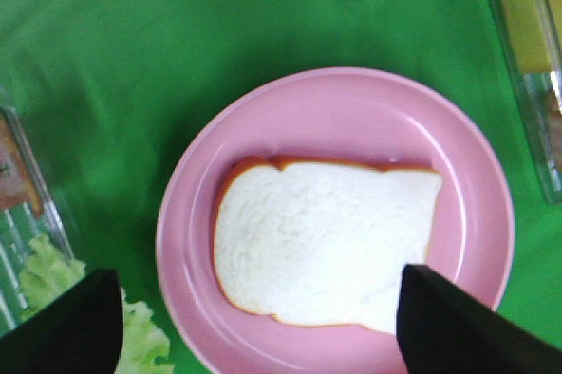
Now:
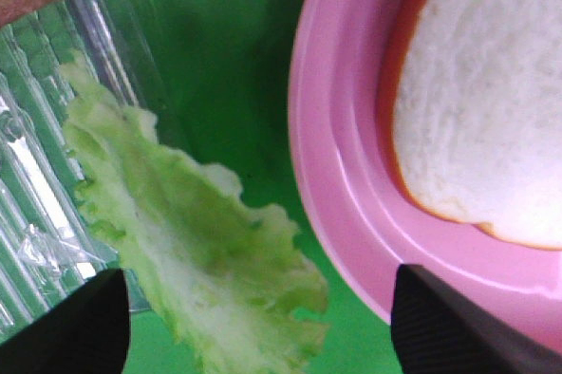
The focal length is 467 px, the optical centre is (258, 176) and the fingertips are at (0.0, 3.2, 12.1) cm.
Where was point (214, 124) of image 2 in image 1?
[115, 267]
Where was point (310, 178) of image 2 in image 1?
[169, 293]
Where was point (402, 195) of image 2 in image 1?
[226, 301]
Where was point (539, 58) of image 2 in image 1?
[278, 226]
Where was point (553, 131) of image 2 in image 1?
[293, 261]
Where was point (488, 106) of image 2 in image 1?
[260, 250]
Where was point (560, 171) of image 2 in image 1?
[302, 281]
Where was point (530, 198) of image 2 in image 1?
[291, 298]
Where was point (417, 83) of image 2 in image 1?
[224, 239]
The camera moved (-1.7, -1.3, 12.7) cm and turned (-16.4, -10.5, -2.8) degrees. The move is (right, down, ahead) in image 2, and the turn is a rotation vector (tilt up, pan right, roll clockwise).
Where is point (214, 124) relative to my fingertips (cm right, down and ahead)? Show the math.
Match in image 1: (115, 267)
Lens distortion: small
Corrected for the turn = (115, 267) rotated by (16.4, 10.5, 2.8) degrees = (205, 126)
Shift in x = 205 - 214 = -9 px, too small to triangulate
Estimated depth: about 16.9 cm
Right of the camera = (x - centre x) * depth / focal length = (214 - 258) * 16.9 / 467 = -1.6 cm
Down from the camera = (y - centre y) * depth / focal length = (124 - 176) * 16.9 / 467 = -1.9 cm
Offset = (right, down, depth) - fingertips = (-1.6, -1.9, 16.9) - (0.0, 3.2, 12.1) = (-1.6, -5.1, 4.8) cm
Between the fingers? no
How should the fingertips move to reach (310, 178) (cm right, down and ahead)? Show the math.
Match in image 1: (169, 293)
Lens distortion: small
Corrected for the turn = (169, 293) rotated by (16.4, 10.5, 2.8) degrees = (255, 154)
Shift in x = 255 - 310 = -55 px
Pixels from centre = 255 - 258 = -3 px
Depth = (focal length * move right - pixels from centre * move ahead) / shift = (467 * (-1.7) - (-3) * 12.7) / (-55) = (-793.9 - (-38.1)) / (-55) = -755.8 / (-55) = 13.7 cm
Right of the camera = (x - centre x) * depth / focal length = (310 - 258) * 13.7 / 467 = 1.5 cm
Down from the camera = (y - centre y) * depth / focal length = (178 - 176) * 13.7 / 467 = 0.1 cm
Offset = (right, down, depth) - fingertips = (1.5, 0.1, 13.7) - (0.0, 3.2, 12.1) = (1.5, -3.1, 1.6) cm
Between the fingers? no
